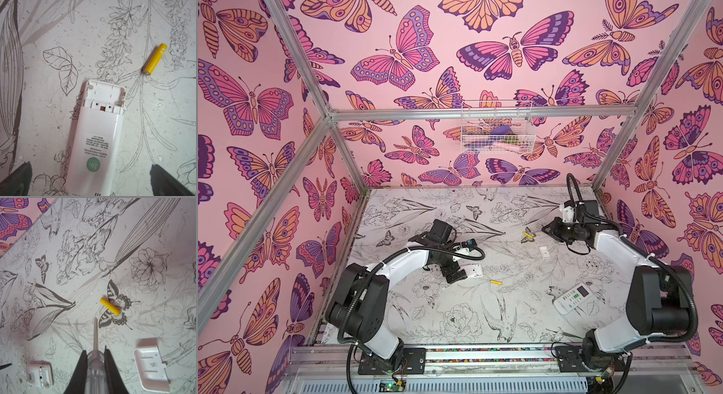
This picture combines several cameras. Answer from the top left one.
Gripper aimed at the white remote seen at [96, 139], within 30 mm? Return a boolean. True
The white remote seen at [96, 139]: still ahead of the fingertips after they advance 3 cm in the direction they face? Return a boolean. True
